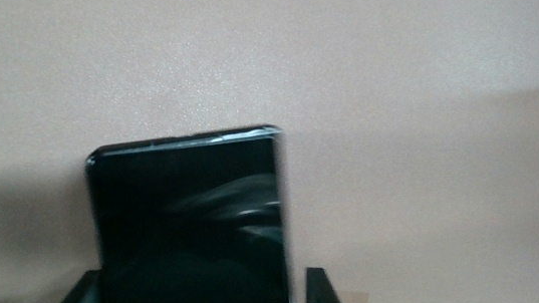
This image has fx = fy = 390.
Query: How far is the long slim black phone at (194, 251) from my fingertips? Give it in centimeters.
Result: 2.9 centimeters
